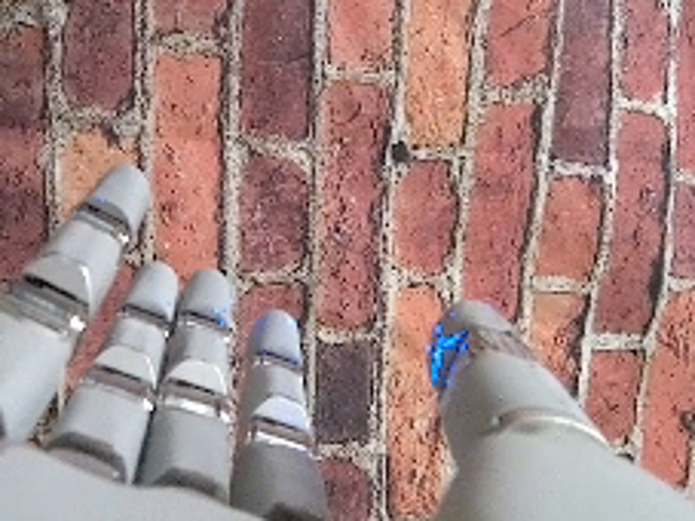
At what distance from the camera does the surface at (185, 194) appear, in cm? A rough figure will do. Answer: About 54 centimeters
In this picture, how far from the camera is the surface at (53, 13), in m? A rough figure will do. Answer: About 0.50 meters
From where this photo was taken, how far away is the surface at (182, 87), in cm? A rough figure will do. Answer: About 53 centimeters
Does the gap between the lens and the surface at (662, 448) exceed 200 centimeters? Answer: No
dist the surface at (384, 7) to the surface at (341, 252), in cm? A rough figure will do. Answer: About 19 centimeters
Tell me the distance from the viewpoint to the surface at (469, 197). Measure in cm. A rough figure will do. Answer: About 62 centimeters
